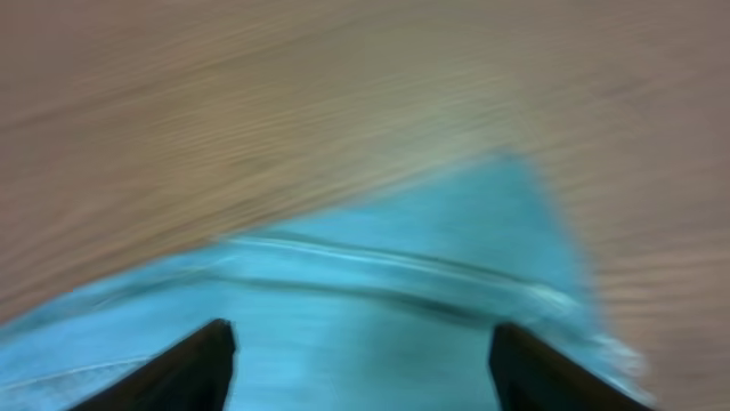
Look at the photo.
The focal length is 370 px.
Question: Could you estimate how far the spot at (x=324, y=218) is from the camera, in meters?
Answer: About 0.268 meters.

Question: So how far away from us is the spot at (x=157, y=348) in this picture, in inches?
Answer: About 11.0 inches.

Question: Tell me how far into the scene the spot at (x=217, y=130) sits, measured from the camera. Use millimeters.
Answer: About 298 millimeters.

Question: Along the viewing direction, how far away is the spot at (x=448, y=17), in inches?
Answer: About 10.7 inches.

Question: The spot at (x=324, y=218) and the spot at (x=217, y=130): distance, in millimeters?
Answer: About 117 millimeters.

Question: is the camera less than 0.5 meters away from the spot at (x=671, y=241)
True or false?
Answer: True.

